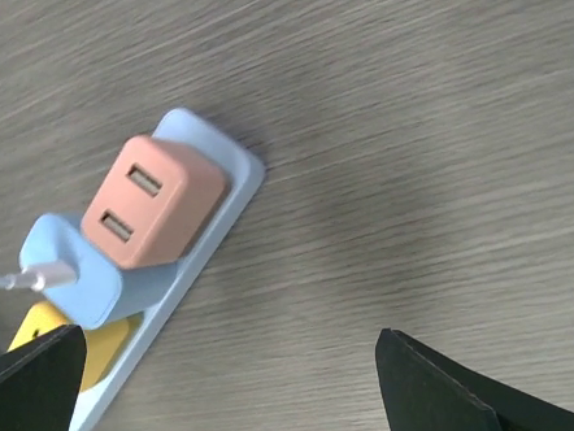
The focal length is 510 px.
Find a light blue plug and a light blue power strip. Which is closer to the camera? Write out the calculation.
Light blue plug: pixel (107, 294), depth: about 17.4 cm
Light blue power strip: pixel (181, 125), depth: about 20.2 cm
Depths: 17.4 < 20.2
Closer: light blue plug
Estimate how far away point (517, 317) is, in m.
0.19
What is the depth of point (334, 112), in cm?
20.5
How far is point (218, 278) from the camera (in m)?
0.24
